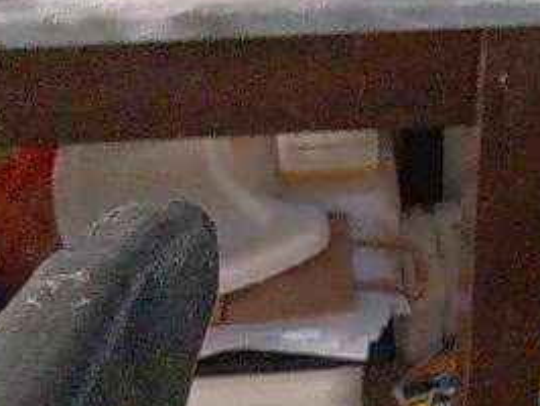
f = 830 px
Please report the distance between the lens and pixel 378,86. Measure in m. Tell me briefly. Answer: Relative to the camera, pixel 378,86 sits at a depth of 0.490m.
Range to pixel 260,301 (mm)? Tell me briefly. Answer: The range from the camera to pixel 260,301 is 935mm.
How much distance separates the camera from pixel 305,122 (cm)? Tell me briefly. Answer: The distance between the lens and pixel 305,122 is 50.9cm.
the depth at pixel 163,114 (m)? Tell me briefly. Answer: Pixel 163,114 has a depth from the camera of 0.515m.
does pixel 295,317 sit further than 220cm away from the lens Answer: No
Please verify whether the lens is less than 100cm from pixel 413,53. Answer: Yes
